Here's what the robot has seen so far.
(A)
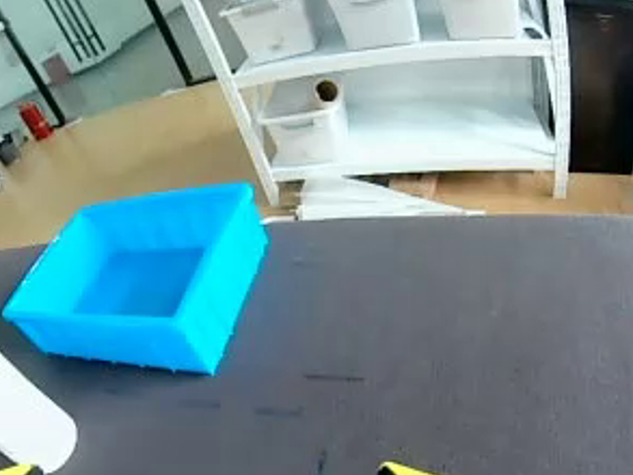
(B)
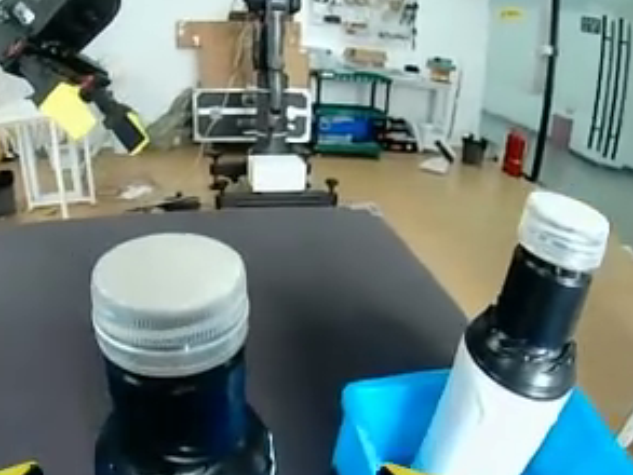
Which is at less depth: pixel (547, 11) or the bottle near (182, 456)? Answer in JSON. {"answer": "bottle near (182, 456)"}
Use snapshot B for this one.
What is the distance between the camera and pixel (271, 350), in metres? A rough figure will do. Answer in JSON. {"answer_m": 0.38}
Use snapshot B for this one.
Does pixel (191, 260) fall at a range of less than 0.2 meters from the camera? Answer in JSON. {"answer": true}
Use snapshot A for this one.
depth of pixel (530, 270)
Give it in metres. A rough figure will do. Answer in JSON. {"answer_m": 0.35}
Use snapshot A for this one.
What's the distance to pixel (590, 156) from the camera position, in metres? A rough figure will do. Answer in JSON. {"answer_m": 1.42}
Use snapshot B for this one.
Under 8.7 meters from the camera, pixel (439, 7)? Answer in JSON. {"answer": true}
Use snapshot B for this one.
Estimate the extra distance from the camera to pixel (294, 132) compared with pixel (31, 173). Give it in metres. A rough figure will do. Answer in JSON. {"answer_m": 1.18}
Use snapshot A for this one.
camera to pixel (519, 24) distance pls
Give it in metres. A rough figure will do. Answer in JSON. {"answer_m": 1.15}
